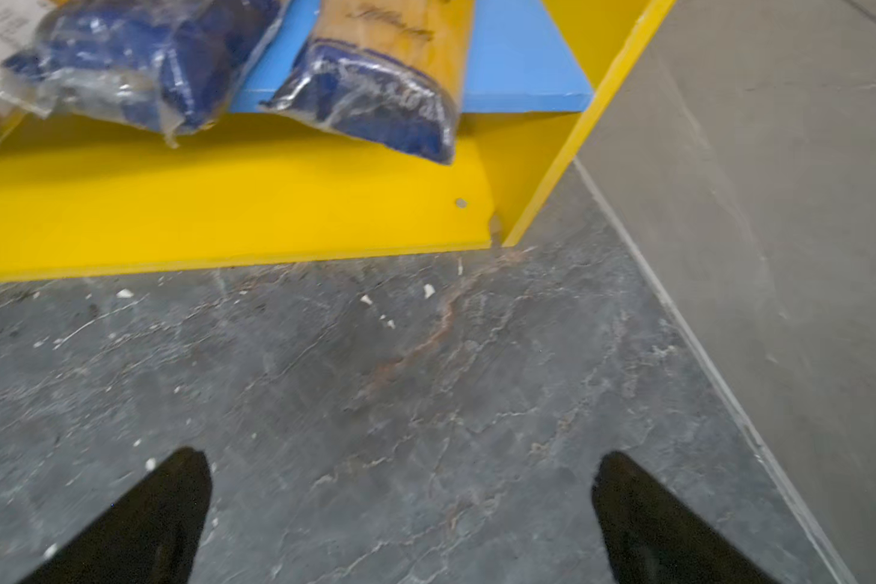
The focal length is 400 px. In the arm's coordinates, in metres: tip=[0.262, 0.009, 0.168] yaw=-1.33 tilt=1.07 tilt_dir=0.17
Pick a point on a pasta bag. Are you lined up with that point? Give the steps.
Pasta bag: at (373, 85)
Where the gripper would land if it went straight down: (361, 504)
Gap right in the picture ≈ -0.011 m (as if seen from straight overhead; perspective puts the point's pixel right of the landing spot)
Gap up in the picture ≈ 0.116 m
Picture right, in the arm's axes = (cos(yaw), sin(yaw)) = (cos(-1.33), sin(-1.33)) = (0.238, -0.971)
Picture up, in the arm's axes = (-sin(yaw), cos(yaw)) = (0.971, 0.238)
Move = gap right * picture right + gap up * picture up = -0.011 * (0.238, -0.971) + 0.116 * (0.971, 0.238) = (0.110, 0.038) m
Goal = tip + move = (0.262, 0.009) + (0.110, 0.038) = (0.372, 0.047) m
Distance to move = sqrt(0.110^2 + 0.038^2) = 0.116 m
Lined up (within 0.02 m)? 0.116 >= 0.02, so no
